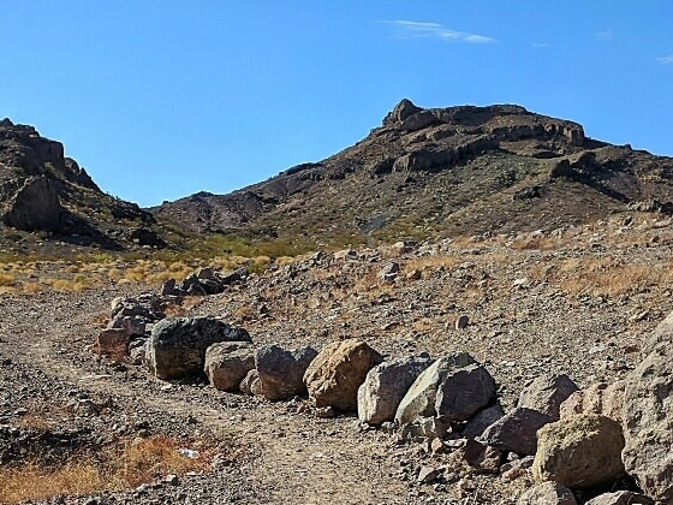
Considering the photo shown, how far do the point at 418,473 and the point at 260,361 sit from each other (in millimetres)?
4363

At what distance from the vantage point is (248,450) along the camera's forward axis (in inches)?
357

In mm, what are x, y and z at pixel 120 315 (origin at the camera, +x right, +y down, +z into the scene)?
(-4830, 1413, 18307)

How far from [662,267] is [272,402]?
7.66m

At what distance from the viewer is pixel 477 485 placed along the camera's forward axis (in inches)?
285

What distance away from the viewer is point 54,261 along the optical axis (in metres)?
51.7

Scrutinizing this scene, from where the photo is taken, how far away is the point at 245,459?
8.63 meters

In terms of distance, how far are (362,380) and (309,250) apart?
53360 millimetres

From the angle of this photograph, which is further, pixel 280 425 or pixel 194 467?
pixel 280 425

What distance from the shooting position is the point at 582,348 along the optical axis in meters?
11.4

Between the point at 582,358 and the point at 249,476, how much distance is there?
5.00 m

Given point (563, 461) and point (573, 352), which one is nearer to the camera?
point (563, 461)

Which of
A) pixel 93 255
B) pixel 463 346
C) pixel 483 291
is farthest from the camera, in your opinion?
pixel 93 255

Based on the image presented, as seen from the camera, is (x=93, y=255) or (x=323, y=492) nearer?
(x=323, y=492)

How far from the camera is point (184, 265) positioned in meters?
46.7

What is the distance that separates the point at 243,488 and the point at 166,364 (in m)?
6.31

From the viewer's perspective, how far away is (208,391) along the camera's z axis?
1256 cm

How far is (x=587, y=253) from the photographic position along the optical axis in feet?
60.4

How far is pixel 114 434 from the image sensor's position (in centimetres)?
995

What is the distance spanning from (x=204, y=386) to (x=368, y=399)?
403cm

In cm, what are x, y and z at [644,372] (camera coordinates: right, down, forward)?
(219, 86, 614)

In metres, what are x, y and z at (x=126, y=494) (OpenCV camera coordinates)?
(-1.88, 2.18, 7.35)

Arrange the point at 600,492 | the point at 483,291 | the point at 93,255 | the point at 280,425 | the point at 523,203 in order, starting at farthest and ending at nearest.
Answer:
the point at 523,203
the point at 93,255
the point at 483,291
the point at 280,425
the point at 600,492
